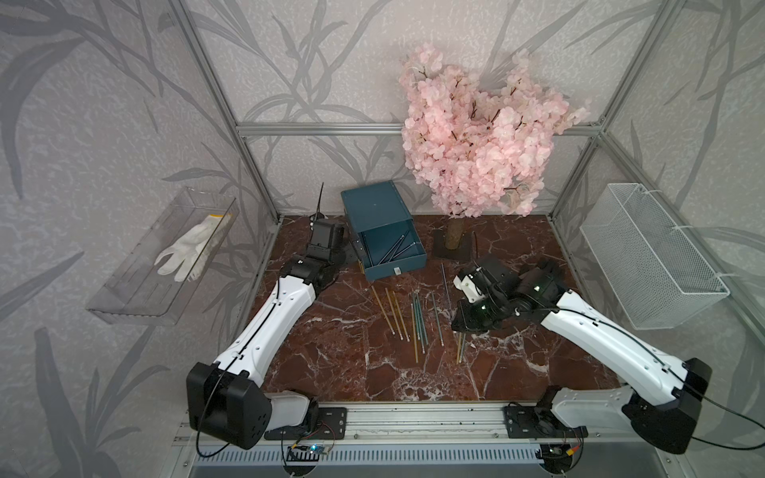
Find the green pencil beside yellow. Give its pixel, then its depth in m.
(462, 355), 0.863 m
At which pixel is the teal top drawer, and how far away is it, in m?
(396, 249), 0.913 m
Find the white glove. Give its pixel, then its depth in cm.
(191, 254), 68.5 cm
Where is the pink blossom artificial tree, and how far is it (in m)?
(474, 151), 0.635 m
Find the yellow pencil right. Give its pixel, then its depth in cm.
(461, 336), 89.9 cm
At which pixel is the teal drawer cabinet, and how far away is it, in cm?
(389, 239), 93.2 cm
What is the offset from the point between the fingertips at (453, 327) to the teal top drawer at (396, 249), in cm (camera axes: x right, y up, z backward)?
-14.2, 18.1, -20.4
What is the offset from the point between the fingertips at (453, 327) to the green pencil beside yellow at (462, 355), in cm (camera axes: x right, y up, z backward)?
5.3, -12.8, -15.4
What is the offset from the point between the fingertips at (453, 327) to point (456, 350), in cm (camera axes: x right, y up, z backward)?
3.8, -11.7, -16.3
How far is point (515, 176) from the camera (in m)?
0.692
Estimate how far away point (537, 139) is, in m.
0.576
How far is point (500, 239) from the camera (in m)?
1.152
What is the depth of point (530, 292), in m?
0.482
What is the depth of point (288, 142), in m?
1.016
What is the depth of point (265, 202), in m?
1.169
